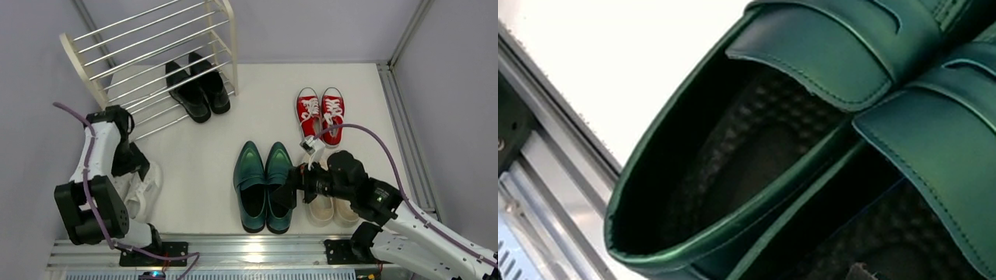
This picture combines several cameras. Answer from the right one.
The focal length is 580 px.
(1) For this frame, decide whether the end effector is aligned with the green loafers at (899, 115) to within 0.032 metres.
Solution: Nope
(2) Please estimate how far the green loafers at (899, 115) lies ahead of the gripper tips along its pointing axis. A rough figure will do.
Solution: 7 centimetres
